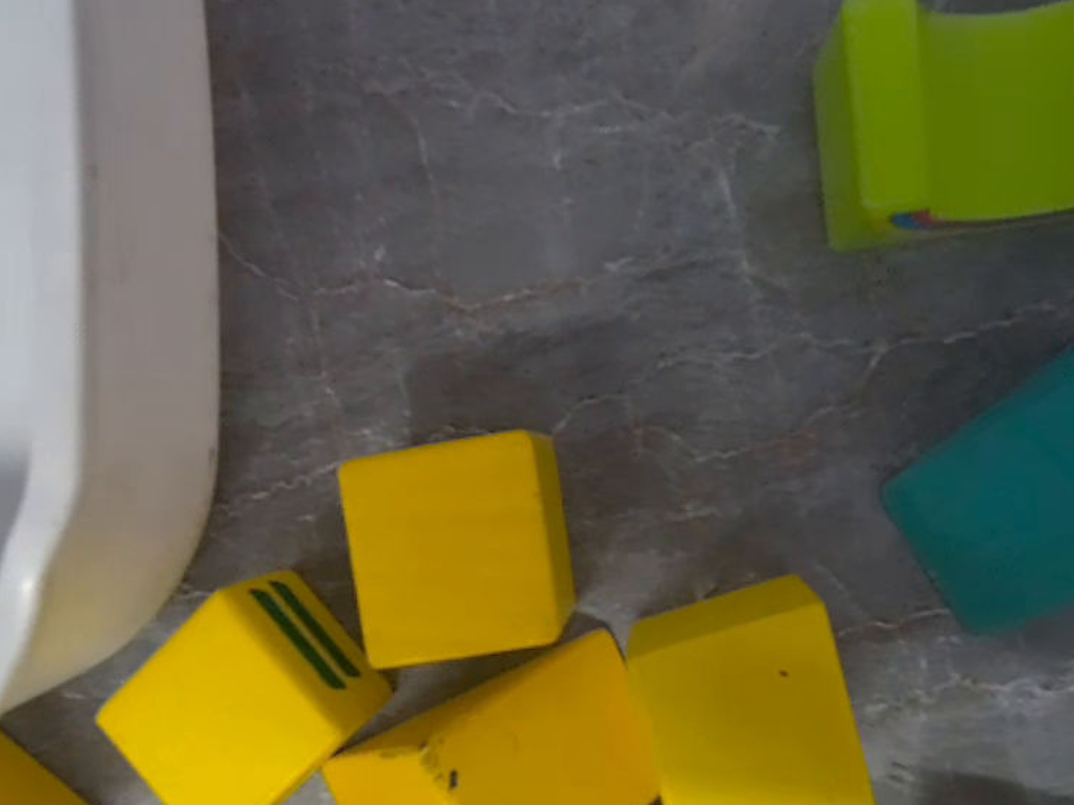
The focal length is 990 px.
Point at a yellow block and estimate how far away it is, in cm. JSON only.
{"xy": [252, 693], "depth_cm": 15.0}
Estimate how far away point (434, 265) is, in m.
0.171
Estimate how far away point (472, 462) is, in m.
0.143
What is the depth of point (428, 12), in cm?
16.8
